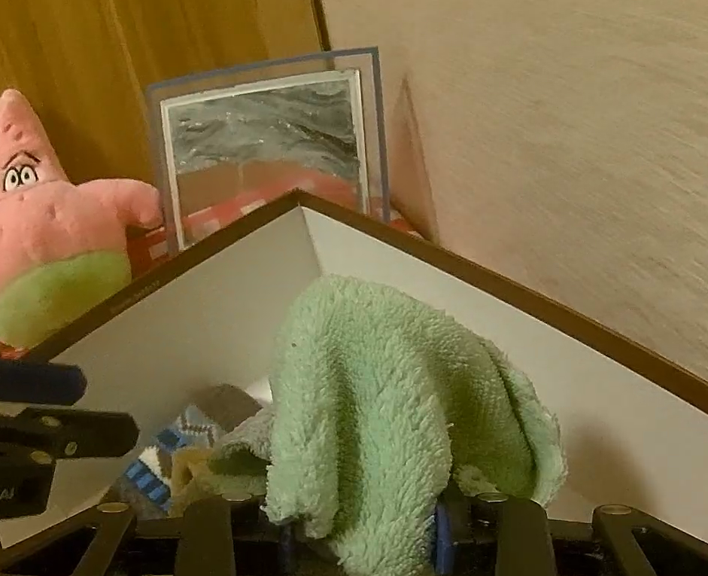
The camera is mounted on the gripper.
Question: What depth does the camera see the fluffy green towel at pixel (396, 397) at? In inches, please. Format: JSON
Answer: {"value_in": 4.2}

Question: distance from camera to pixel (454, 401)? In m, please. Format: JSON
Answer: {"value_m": 0.116}

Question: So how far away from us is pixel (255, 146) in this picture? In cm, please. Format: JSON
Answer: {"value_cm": 45.1}

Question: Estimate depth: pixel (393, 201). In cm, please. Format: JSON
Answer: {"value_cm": 53.6}

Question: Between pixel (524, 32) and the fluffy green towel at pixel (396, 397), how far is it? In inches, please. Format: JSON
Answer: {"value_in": 9.0}

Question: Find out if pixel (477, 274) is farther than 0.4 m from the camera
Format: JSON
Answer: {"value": false}

